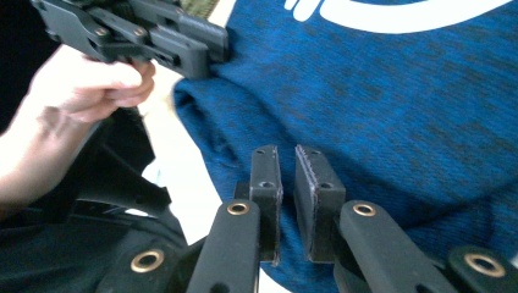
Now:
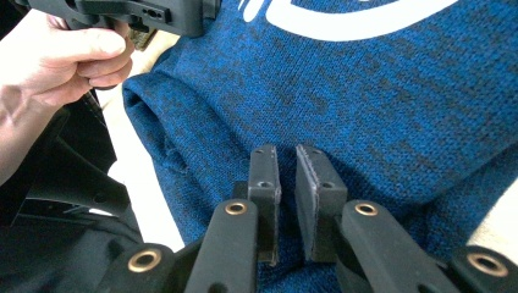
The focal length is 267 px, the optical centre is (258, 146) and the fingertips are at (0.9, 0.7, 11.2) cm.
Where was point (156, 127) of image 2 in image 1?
[206, 126]
